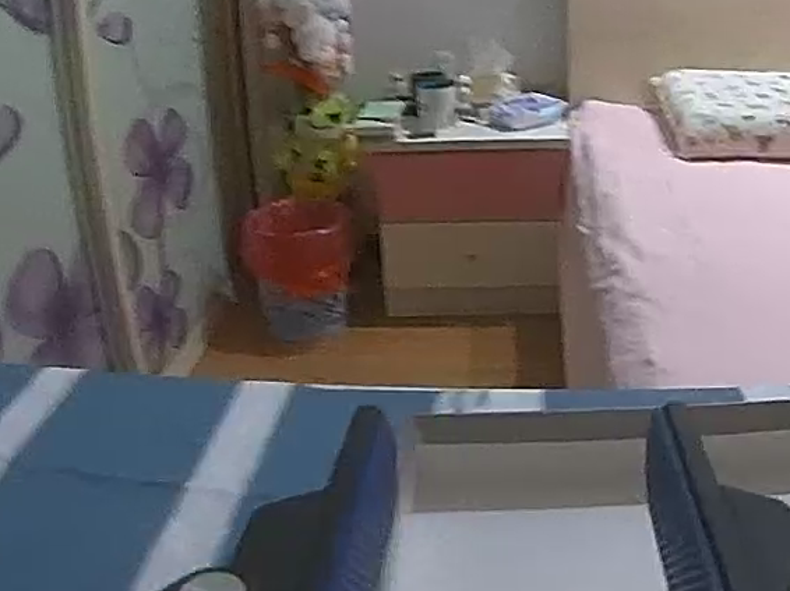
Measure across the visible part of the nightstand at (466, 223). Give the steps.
Actual span ≈ 46.5 cm
Endpoints: (465, 121), (468, 314)
Apparent span = √((468 - 465)² + (314 - 121)²) = 193 px
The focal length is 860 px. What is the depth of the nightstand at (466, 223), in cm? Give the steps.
Distance from the camera = focal length · actual span / apparent span = 860 · 46.5 / 193 = 207.2 cm
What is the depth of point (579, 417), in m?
0.356
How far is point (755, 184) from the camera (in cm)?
164.3
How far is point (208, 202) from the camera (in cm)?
202.8
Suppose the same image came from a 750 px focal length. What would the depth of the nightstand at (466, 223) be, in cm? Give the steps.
Distance from the camera = focal length · actual span / apparent span = 750 · 46.5 / 193 = 180.7 cm
